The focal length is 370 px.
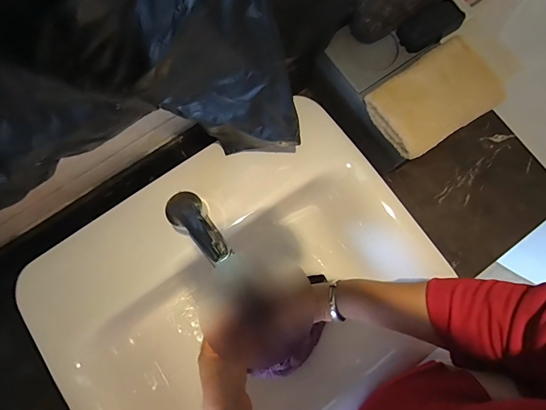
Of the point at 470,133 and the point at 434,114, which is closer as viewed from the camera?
the point at 434,114

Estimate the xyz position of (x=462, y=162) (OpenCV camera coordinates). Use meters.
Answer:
(0.357, -0.080, 0.694)

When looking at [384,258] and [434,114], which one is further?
[384,258]

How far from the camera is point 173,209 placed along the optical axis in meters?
0.456

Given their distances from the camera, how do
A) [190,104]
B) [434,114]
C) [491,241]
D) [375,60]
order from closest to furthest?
1. [190,104]
2. [434,114]
3. [375,60]
4. [491,241]

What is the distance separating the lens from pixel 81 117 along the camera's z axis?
34.1cm

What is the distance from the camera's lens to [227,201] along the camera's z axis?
60.6 centimetres

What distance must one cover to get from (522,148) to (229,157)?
0.574 metres

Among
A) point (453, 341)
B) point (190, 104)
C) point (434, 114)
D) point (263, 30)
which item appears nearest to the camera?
point (263, 30)

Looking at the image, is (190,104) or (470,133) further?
(470,133)

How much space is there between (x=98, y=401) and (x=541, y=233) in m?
1.173

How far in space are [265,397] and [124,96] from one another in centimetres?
45.5

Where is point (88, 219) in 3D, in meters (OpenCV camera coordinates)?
(-0.289, 0.022, 0.586)

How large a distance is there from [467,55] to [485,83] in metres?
0.049

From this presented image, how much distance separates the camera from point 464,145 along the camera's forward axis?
699 millimetres

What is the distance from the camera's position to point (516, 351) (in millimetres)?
348

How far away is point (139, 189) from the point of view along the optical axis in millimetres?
600

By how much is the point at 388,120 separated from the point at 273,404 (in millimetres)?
446

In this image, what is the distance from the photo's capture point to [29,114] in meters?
0.314

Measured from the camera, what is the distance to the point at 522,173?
701 mm

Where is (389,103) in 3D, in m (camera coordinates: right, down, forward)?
(0.164, -0.143, 0.517)

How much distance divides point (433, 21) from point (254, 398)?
0.647 m

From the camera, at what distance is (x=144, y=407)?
1.746ft
